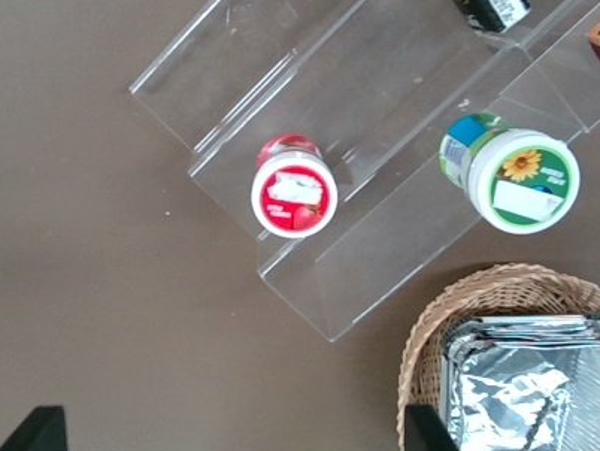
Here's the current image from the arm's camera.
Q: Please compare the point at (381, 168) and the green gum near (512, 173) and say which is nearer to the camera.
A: the green gum near (512, 173)
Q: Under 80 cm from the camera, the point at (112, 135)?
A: yes
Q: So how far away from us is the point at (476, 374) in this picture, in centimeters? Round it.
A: 55 cm
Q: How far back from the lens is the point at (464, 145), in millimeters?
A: 346 mm
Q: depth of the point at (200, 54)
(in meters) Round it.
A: 0.50 m
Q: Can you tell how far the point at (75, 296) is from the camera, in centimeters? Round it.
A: 57 cm
